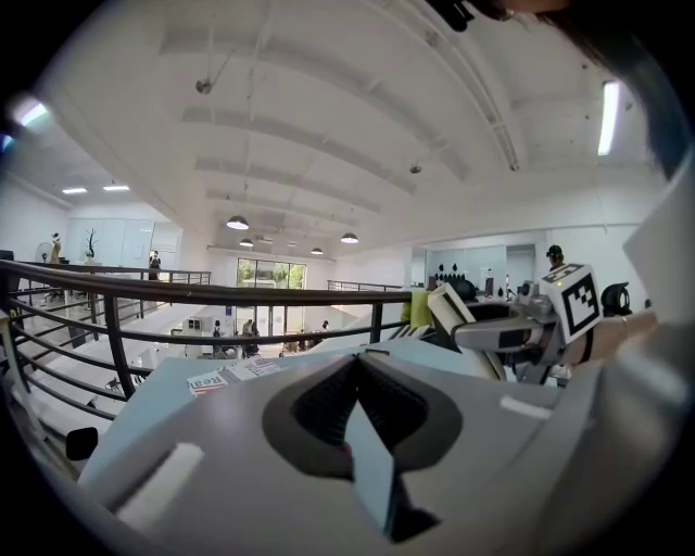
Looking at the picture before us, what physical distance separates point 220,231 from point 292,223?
8.592 ft

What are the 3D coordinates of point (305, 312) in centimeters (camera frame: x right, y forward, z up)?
(-176.4, 627.1, -145.5)

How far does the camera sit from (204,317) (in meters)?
4.190

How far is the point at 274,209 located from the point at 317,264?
264.0 centimetres

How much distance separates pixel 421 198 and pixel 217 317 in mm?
7375

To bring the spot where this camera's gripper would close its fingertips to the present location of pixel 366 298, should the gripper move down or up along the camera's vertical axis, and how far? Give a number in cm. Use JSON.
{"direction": "down", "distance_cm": 7.3}

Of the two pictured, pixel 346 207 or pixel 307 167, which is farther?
pixel 346 207

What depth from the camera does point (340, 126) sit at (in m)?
2.231

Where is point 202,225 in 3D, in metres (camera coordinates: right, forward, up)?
(-4.539, 3.881, 1.555)

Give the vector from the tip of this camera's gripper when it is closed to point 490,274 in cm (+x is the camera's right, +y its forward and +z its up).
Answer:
(270.0, 246.9, 8.3)

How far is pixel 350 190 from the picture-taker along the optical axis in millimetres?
4147

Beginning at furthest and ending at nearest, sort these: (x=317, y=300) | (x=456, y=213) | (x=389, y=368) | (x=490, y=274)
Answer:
(x=456, y=213)
(x=490, y=274)
(x=317, y=300)
(x=389, y=368)

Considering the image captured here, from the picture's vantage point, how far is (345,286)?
5.731m

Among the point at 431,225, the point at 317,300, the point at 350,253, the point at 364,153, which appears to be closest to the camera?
the point at 317,300

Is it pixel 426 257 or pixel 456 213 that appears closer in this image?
pixel 456 213

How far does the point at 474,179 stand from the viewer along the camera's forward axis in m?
2.804

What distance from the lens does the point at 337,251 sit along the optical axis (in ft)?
20.923

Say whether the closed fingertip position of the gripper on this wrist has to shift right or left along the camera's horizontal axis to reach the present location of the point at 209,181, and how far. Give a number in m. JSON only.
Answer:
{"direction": "left", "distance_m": 3.552}

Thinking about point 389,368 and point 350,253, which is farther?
point 350,253

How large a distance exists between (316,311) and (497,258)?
242.51 inches

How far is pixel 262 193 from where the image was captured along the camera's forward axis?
3893mm

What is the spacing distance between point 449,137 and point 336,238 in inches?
199.27

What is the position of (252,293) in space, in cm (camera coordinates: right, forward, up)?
(-39.7, 60.4, -7.4)

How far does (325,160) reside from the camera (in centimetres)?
304.8

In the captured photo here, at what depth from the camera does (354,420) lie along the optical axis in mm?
299

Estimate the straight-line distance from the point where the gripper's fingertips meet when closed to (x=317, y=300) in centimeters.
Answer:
66.9

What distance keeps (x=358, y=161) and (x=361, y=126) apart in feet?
2.601
